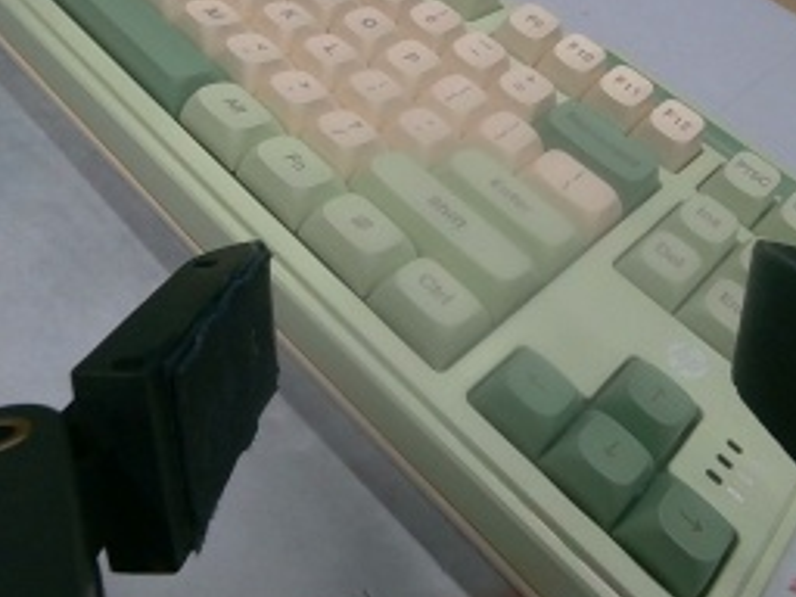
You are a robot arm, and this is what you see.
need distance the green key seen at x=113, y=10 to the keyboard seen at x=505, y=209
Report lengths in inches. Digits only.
5
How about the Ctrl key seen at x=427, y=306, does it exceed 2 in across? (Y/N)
N
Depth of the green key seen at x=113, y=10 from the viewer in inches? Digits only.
7
